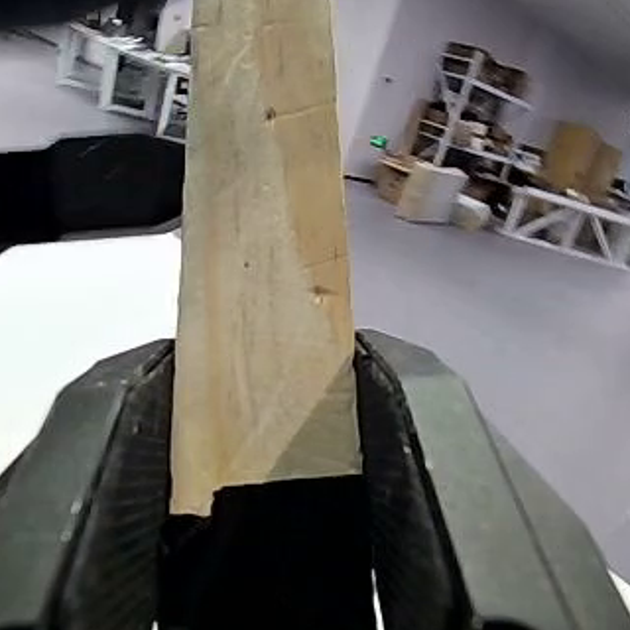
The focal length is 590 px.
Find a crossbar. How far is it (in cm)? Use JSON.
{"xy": [266, 197], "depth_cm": 10.4}
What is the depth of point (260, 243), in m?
0.102
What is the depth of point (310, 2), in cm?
11.4
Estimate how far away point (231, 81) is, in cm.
11.0
